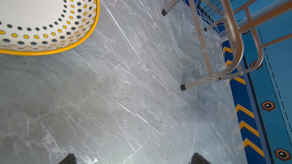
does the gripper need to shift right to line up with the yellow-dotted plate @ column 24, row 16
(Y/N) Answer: N
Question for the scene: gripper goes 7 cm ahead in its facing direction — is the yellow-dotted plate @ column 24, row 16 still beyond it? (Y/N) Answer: Y
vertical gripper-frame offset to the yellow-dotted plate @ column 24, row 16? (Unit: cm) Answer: up by 10.2
